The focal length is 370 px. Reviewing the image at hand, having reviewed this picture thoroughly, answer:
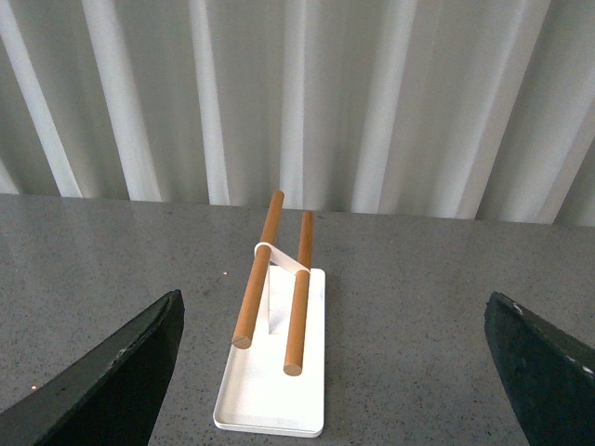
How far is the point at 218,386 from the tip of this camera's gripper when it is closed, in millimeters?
330

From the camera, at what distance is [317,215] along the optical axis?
0.714m

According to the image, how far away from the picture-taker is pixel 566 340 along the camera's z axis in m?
0.078

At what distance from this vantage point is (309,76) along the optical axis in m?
0.566

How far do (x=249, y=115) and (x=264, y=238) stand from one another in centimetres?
33.3

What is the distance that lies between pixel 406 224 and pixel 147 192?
1.643 ft

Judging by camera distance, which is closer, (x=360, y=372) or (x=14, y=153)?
(x=360, y=372)

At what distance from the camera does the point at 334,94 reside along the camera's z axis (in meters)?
0.598

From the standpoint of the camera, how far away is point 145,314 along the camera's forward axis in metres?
0.086

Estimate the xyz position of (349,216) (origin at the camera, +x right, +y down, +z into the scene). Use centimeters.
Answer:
(10.0, -2.4, 71.6)

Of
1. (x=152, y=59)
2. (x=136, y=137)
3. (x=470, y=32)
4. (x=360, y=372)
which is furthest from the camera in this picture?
(x=136, y=137)

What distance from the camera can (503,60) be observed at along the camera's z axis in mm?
547

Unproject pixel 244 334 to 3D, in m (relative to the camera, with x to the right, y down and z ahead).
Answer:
(-0.038, 0.077, 0.267)

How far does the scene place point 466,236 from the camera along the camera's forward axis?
66.9 cm

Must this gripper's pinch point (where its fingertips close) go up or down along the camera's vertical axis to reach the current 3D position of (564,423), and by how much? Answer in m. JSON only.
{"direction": "down", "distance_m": 0.018}

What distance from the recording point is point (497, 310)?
0.308 ft

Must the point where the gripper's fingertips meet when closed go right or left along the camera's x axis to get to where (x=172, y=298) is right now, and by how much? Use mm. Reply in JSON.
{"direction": "left", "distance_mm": 40}

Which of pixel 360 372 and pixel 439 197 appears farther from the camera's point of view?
pixel 439 197

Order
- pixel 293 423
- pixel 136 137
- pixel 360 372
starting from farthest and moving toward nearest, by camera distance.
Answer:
1. pixel 136 137
2. pixel 360 372
3. pixel 293 423

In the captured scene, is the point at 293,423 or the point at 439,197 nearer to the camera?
the point at 293,423

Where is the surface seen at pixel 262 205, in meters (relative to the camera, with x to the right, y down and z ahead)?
(-0.069, -0.046, 0.748)

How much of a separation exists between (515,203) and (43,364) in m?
0.779

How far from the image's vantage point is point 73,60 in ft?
2.008

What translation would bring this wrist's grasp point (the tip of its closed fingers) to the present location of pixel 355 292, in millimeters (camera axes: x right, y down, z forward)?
(73, 68, 421)

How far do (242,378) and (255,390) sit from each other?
2.0cm

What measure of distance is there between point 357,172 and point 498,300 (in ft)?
1.969

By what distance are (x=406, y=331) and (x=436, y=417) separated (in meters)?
0.114
